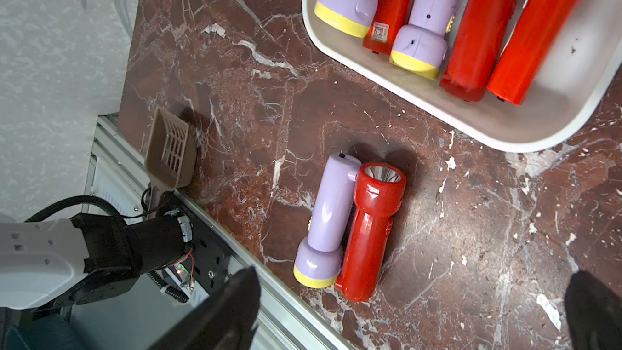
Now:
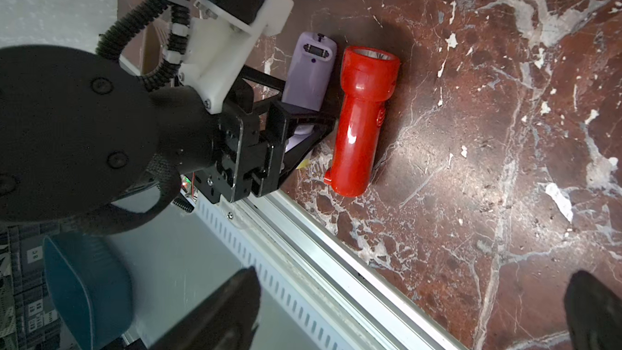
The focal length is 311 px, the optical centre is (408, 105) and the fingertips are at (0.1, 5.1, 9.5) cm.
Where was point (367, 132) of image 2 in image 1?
[376, 242]
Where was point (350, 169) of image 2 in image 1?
[359, 275]
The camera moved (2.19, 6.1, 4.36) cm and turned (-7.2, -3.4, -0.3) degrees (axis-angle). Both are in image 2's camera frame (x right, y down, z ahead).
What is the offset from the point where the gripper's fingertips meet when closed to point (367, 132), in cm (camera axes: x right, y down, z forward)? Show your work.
Match in image 1: (376, 242)
Lens distortion: small, but non-square pixels can throw off triangulation
Depth by eye: about 25.8 cm
Right of the camera = (x - centre x) * depth / focal length = (367 - 408) * 25.8 / 311 = -3.4 cm
Down from the camera = (y - centre y) * depth / focal length = (132 - 105) * 25.8 / 311 = 2.2 cm
From the fingertips = (right, down, depth) - fingertips = (-3.4, 2.2, 25.8) - (0.1, 5.1, 9.5) = (-3.5, -2.9, 16.3) cm
Would the fingertips close on that exact spot? no
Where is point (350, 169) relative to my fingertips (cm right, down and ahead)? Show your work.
Match in image 1: (359, 275)
Lens distortion: small, but non-square pixels can throw off triangulation
Depth by eye: about 26.6 cm
Right of the camera: about -5.0 cm
Down from the camera: about 5.2 cm
From the fingertips = (right, down, depth) - fingertips = (-5.0, 5.2, 26.6) - (0.1, 5.1, 9.5) = (-5.1, 0.1, 17.1) cm
Would the fingertips close on that exact spot? no
